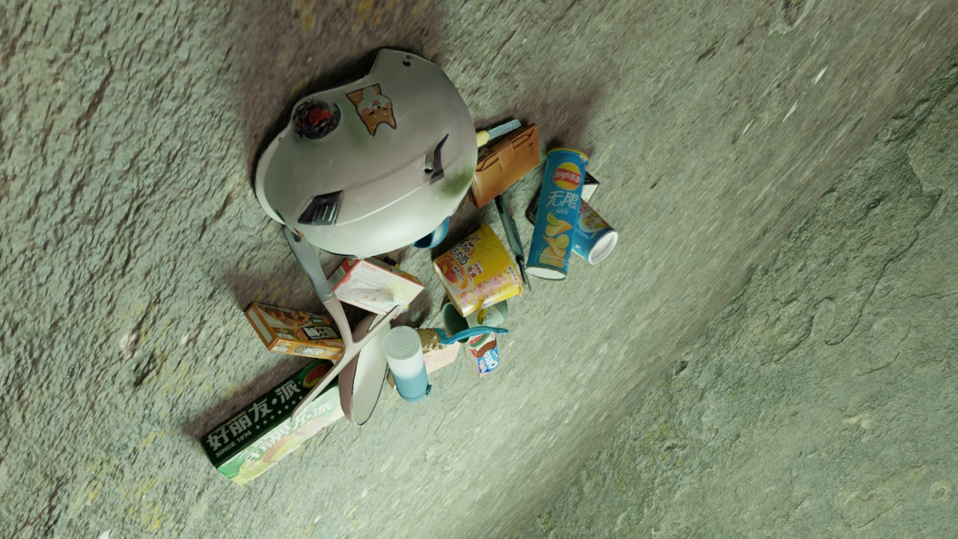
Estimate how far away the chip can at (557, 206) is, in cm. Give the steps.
Edges: (569, 148), (545, 279)
Physical size parallel to the image plane: about 21.8 cm
Apparent size = sqrt((569 - 545)^2 + (279 - 148)^2) = 133 px
Focal length: about 690 px
Depth = focal length * physical size / apparent size = 690 * 21.8 / 133 = 113.1 cm
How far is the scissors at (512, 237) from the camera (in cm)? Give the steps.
Edges: (499, 194), (530, 290)
Physical size parallel to the image plane: about 16.9 cm
Apparent size = sqrt((530 - 499)^2 + (290 - 194)^2) = 101 px
Depth = focal length * physical size / apparent size = 690 * 16.9 / 101 = 115.5 cm
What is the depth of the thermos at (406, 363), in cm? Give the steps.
Edges: (396, 326), (418, 400)
Physical size parallel to the image plane: about 13.9 cm
Apparent size = sqrt((418 - 396)^2 + (400 - 326)^2) = 77 px
Depth = focal length * physical size / apparent size = 690 * 13.9 / 77 = 124.6 cm
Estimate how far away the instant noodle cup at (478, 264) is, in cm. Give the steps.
Edges: (480, 225), (521, 294)
Physical size parallel to the image plane: about 13.6 cm
Apparent size = sqrt((521 - 480)^2 + (294 - 225)^2) = 80 px
Depth = focal length * physical size / apparent size = 690 * 13.6 / 80 = 117.3 cm
